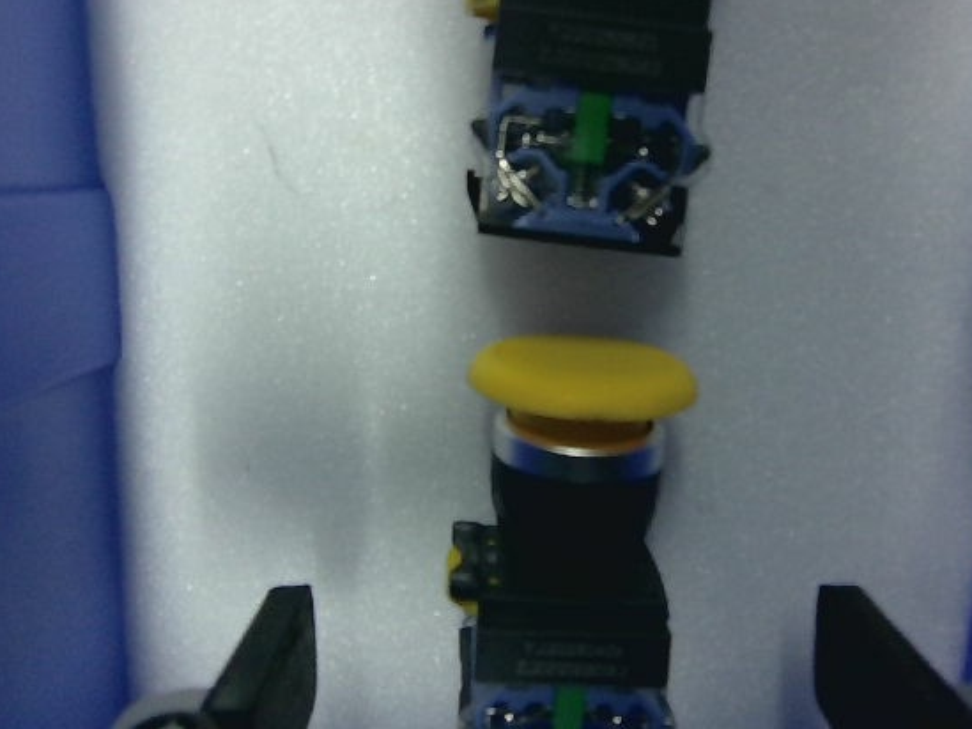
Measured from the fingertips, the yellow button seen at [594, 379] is 0.050 m away.
